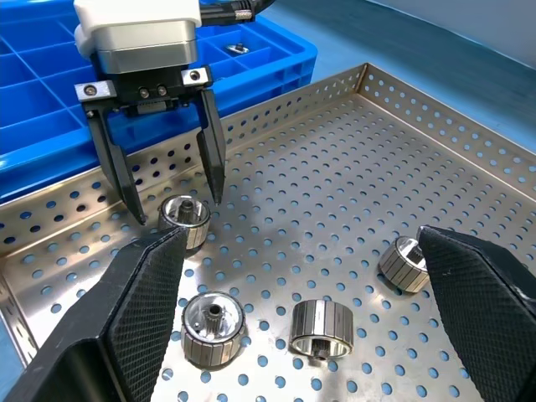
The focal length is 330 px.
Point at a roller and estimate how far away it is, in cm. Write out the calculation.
Position in the image: (321, 329)
Opposite edges: (291, 329), (353, 329)
Size in the image = 353 - 291 = 62 px
Real size: about 3.4 cm
Depth = focal length * real size / size in the image = 330 * 3.4 / 62 = 18.1 cm
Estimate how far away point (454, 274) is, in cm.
8.1
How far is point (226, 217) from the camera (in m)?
0.26
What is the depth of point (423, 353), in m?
0.21
